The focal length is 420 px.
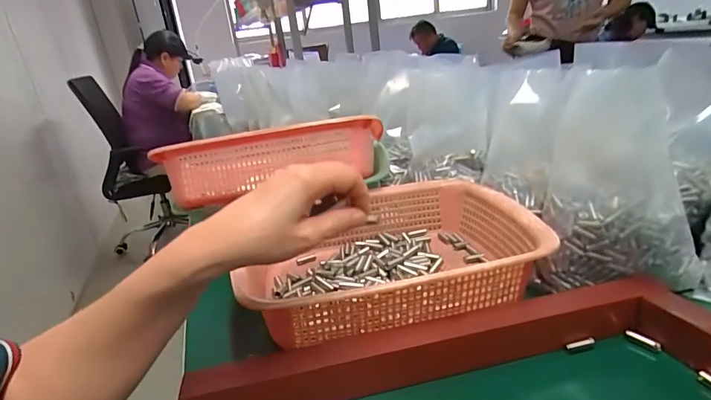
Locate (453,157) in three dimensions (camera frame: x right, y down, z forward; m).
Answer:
(0.132, -0.058, 0.566)

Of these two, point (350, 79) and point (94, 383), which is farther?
point (350, 79)

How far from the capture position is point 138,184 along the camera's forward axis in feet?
7.031

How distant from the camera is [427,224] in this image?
552mm

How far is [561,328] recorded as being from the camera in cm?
34.1

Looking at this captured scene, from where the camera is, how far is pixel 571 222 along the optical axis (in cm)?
38.9

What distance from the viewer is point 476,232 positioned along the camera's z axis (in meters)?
0.519

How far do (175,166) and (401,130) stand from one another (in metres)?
0.360

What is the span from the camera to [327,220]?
29.5 centimetres

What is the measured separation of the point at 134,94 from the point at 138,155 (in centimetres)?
30.9

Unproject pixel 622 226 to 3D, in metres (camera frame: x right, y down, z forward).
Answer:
(0.231, 0.023, 0.363)

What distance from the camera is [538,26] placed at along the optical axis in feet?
5.334

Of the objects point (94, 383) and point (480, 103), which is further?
point (480, 103)

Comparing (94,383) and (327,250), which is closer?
(94,383)

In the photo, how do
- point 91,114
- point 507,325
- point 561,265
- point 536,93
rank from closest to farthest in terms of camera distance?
point 507,325 < point 561,265 < point 536,93 < point 91,114

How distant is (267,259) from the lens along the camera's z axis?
0.905 feet

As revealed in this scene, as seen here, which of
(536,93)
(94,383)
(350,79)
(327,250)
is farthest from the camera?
(350,79)

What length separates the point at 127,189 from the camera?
84.39 inches

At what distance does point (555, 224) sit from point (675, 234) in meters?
0.095

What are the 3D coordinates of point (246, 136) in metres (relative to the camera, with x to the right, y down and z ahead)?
(-0.125, -0.073, 0.481)

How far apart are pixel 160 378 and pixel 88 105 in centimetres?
178.1

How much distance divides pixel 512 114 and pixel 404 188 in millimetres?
156

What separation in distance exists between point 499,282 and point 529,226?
77mm
